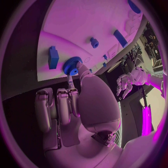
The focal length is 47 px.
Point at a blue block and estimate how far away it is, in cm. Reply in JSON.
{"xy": [53, 57], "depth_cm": 5.6}
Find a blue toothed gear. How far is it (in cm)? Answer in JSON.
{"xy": [72, 65], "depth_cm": 11.9}
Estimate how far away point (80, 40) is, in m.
0.069
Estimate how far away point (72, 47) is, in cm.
8.5
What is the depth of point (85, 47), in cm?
8.9
